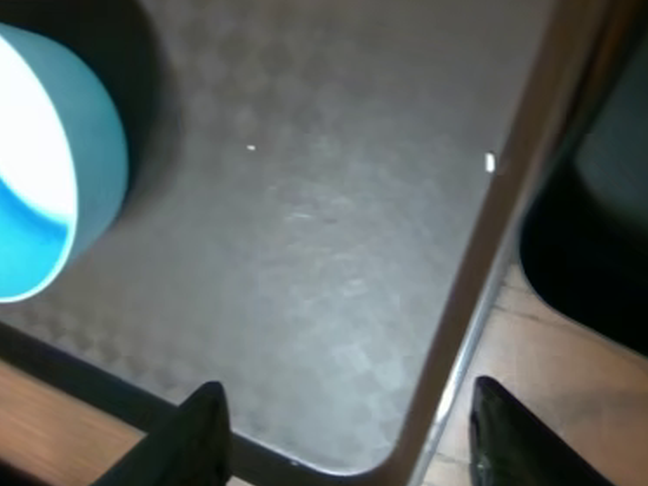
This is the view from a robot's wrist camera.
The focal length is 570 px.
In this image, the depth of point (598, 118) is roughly 0.182 metres.
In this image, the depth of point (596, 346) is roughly 0.209 metres.
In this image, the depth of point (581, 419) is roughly 0.221 metres.
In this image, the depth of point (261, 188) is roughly 0.234 metres.
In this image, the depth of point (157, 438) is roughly 0.075 metres.
